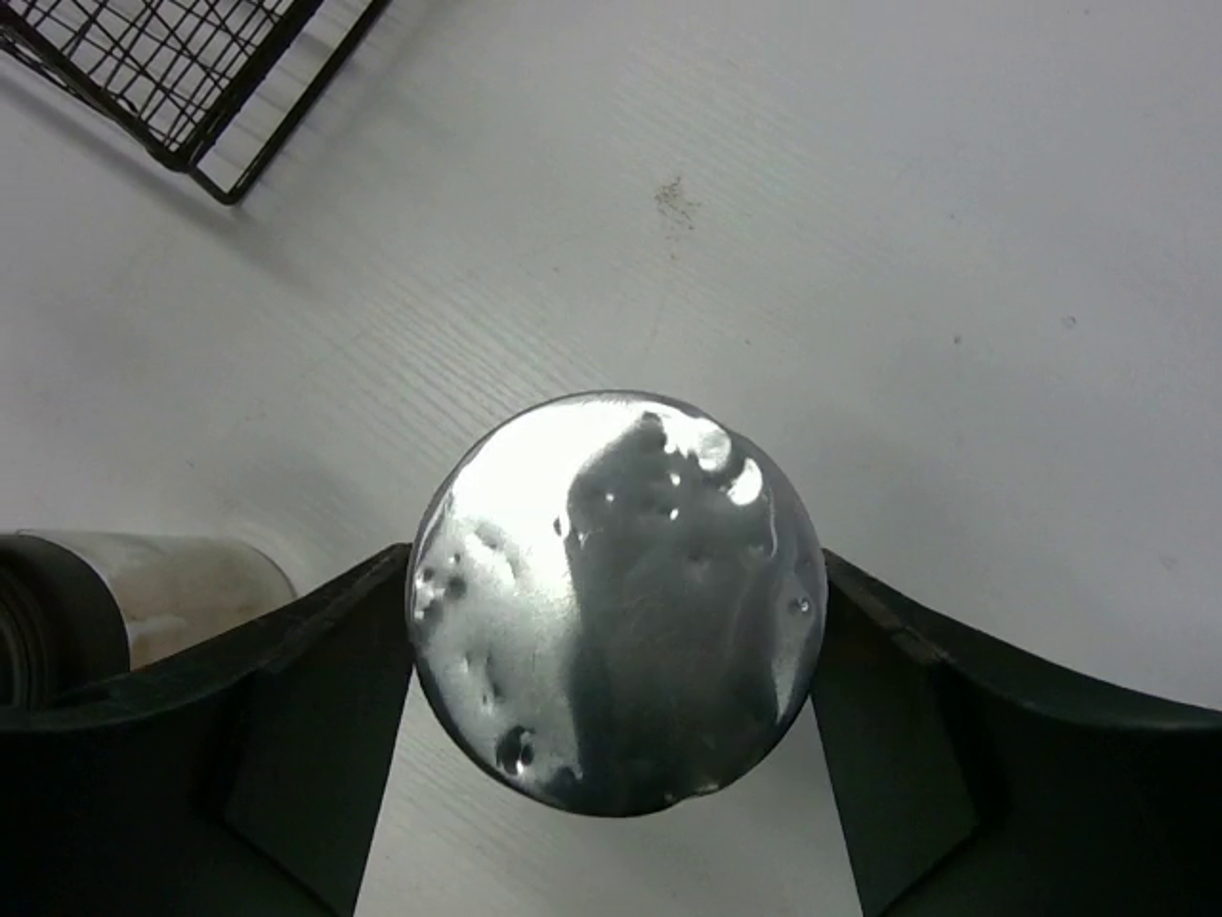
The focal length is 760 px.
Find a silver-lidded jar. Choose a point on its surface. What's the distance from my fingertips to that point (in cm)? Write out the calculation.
Where the fingertips would meet: at (604, 561), depth ≈ 14.9 cm
Silver-lidded jar: at (617, 587), depth ≈ 9.6 cm
Ahead = object depth - fingertip depth = 9.6 - 14.9 = -5.3 cm
Right of the fingertips ≈ 0.2 cm
Down from the fingertips ≈ -0.4 cm
Total distance = sqrt(ahead^2 + right^2 + down^2) = sqrt((-5.3)^2 + 0.2^2 + (-0.4)^2) = 5.3 cm
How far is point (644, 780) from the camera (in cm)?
9.4
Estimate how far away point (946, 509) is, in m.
0.25
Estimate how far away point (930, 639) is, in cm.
9.2
